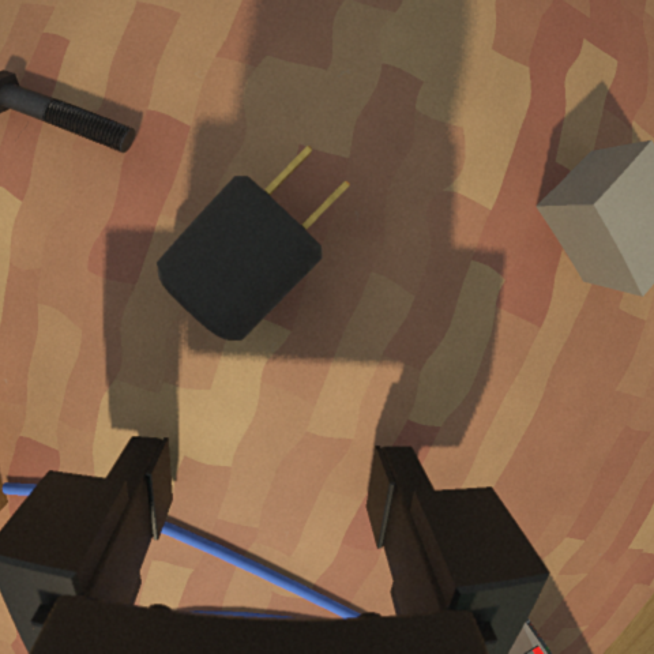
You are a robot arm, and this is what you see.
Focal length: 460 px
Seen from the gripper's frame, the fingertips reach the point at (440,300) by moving 0.05 m right, 0.05 m up and 0.01 m forward.
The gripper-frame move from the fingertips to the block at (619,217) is 0.09 m right, 0.08 m up and 0.03 m back.
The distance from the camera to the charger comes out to 0.10 m.
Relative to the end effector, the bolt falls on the left.
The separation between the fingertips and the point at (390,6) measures 0.15 m.
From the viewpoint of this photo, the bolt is 0.11 m away.
